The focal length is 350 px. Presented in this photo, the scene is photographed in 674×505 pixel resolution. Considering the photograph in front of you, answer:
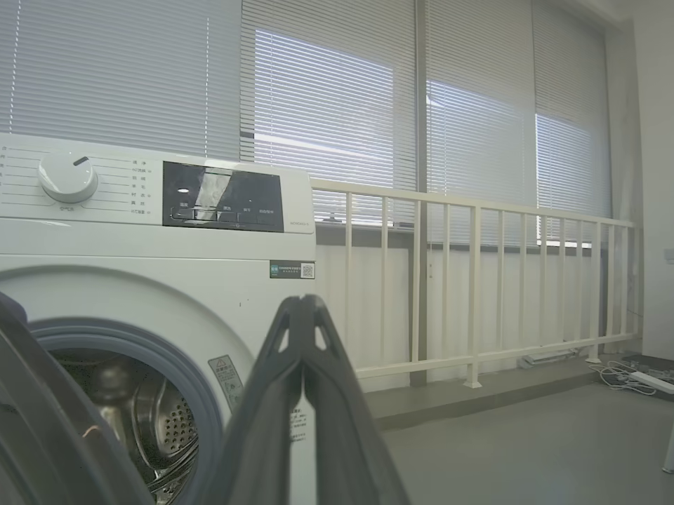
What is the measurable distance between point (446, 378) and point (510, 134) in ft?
4.314

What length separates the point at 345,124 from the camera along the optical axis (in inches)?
57.61

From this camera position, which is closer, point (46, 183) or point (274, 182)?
point (46, 183)

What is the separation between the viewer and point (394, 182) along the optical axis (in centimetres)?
156.7

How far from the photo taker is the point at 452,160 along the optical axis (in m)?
1.713

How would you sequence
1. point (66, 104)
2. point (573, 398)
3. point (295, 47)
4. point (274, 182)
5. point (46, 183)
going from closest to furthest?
point (46, 183) < point (274, 182) < point (66, 104) < point (295, 47) < point (573, 398)

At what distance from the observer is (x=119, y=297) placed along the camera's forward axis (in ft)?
1.166

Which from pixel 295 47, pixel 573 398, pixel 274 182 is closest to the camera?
pixel 274 182

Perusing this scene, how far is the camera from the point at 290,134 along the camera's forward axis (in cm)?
136.0

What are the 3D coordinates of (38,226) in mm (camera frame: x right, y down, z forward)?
(-300, -26, 320)

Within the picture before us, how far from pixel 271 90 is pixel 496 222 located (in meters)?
1.199

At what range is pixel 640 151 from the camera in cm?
222.0

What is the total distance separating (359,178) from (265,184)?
43.14 inches

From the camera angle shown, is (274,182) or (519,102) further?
(519,102)

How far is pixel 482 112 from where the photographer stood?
180.2 cm

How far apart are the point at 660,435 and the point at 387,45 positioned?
6.273 ft

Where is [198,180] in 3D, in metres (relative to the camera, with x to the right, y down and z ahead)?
(-0.165, -0.085, 0.400)

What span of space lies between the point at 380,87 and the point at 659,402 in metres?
1.893

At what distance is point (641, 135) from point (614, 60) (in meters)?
0.568

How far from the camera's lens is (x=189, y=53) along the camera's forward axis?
1.217 metres

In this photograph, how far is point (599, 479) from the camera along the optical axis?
3.579ft

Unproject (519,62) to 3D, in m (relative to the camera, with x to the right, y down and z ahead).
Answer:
(1.008, -1.053, 1.934)
